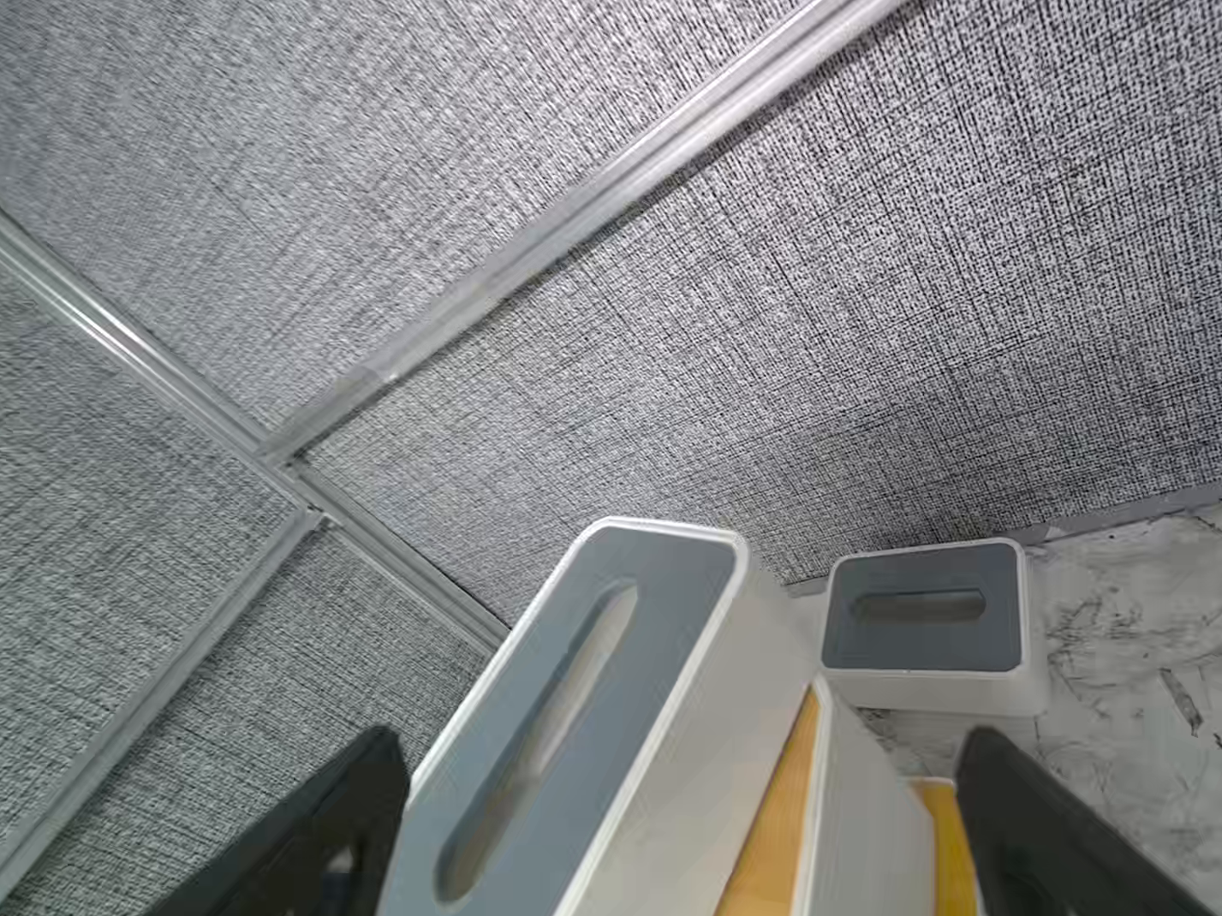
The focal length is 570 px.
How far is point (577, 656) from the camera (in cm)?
26.3
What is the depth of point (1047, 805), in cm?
7.5
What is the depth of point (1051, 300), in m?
0.458
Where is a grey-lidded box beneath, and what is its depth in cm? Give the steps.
Position in the image: (924, 609)
Edge pixels: (828, 607), (1019, 607)
Apparent size = 1019 - 828 = 191 px
Actual size: about 16.9 cm
Depth = focal length * actual size / apparent size = 570 * 16.9 / 191 = 50.4 cm
